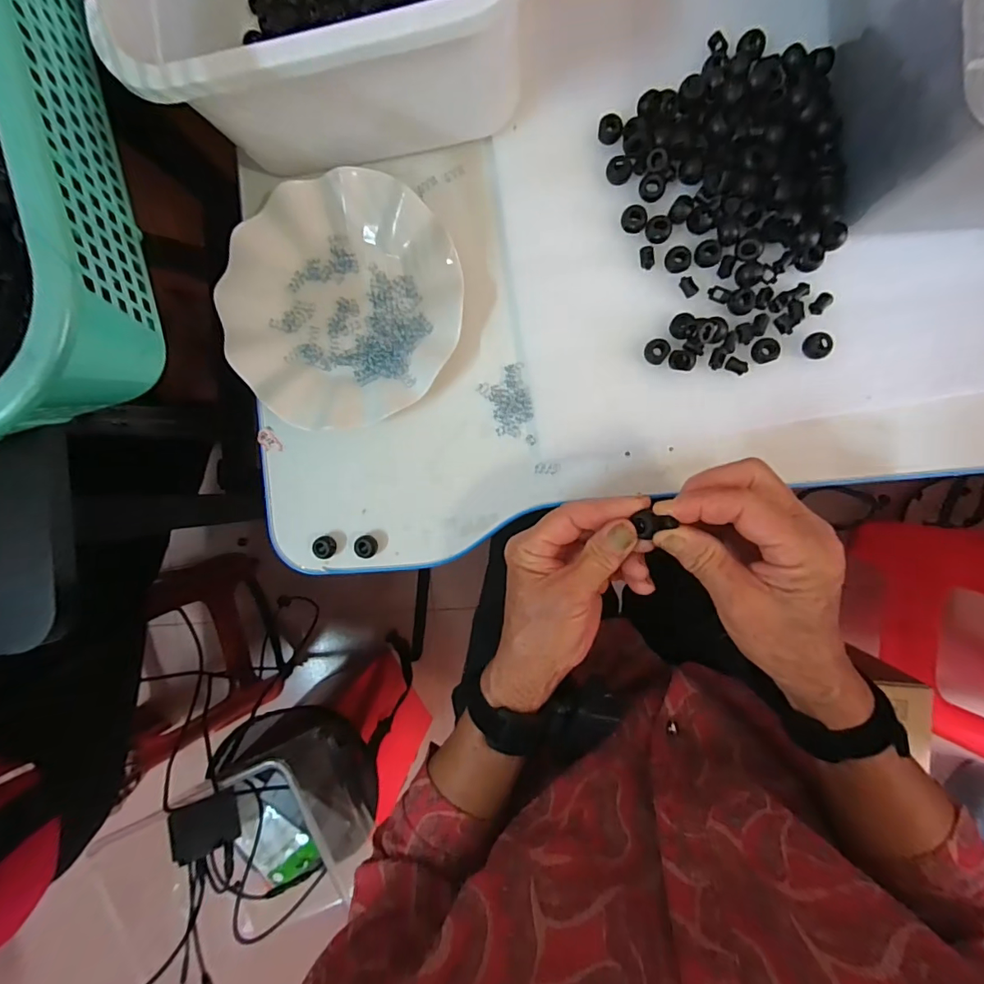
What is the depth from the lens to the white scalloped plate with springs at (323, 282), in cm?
35.6
